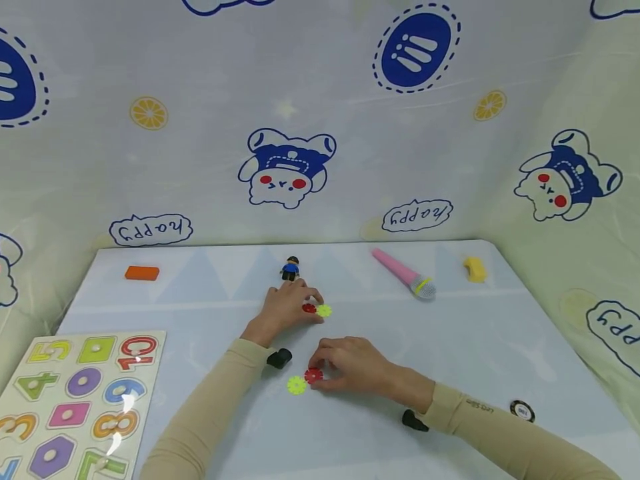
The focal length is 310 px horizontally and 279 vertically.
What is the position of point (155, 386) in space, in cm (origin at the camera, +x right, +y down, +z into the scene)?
(-27.2, 26.8, 51.0)

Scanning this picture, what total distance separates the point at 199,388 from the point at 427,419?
1.042ft

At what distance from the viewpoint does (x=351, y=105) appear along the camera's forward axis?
0.57 meters

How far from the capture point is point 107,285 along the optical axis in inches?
24.86

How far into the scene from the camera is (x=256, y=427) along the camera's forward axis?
0.49 metres

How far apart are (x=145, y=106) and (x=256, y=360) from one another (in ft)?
1.64

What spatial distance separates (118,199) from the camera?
0.63 meters

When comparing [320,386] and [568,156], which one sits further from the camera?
[568,156]

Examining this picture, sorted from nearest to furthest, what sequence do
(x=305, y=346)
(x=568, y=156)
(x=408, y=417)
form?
1. (x=408, y=417)
2. (x=305, y=346)
3. (x=568, y=156)

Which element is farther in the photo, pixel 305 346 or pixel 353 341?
pixel 305 346

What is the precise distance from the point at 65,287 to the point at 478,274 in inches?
35.55

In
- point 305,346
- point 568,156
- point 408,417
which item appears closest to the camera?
point 408,417

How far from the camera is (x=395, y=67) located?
53.5 cm

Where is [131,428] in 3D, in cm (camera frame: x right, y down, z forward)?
(-28.1, 31.2, 45.7)

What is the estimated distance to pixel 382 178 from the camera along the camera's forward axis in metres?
0.70

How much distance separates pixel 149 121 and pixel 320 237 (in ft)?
1.50

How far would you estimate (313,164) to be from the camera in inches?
25.58

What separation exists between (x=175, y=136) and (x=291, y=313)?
414 millimetres

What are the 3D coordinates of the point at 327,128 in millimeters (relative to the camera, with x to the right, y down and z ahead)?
(13, -238, 601)

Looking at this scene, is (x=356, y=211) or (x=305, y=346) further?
(x=356, y=211)

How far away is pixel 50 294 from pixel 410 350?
707mm

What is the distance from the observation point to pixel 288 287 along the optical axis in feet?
2.03

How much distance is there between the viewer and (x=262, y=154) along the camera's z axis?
0.61 meters
